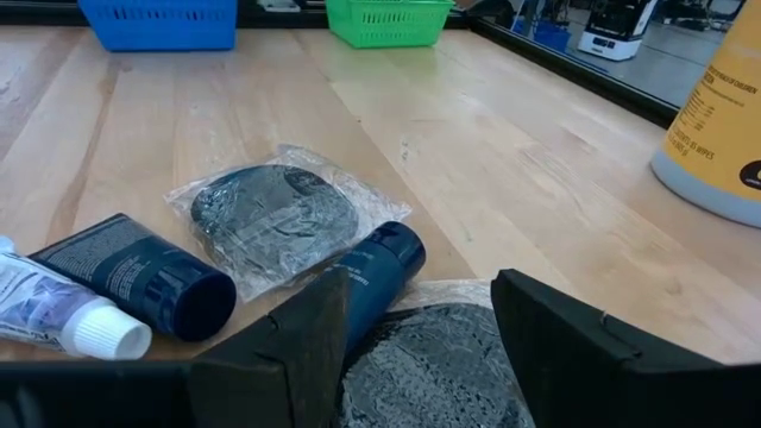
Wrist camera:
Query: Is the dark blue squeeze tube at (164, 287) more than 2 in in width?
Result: No
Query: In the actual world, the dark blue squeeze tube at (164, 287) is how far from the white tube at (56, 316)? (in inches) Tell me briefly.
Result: Roughly 1.4 in.
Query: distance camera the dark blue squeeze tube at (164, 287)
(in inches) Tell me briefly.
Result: 5.6 in, roughly.
